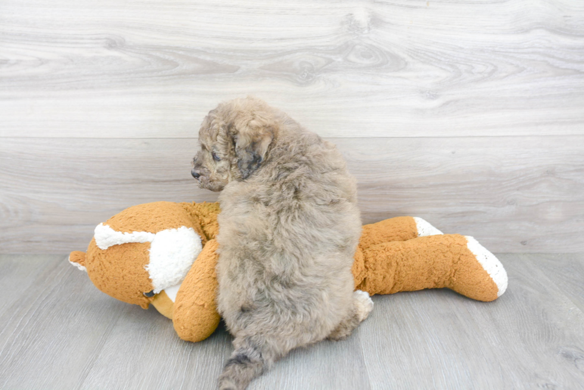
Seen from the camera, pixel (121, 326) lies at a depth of 53 cm.
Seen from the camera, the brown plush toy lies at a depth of 51 cm.
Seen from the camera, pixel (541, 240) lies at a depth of 67 cm.
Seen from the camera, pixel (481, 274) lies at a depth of 55 cm.
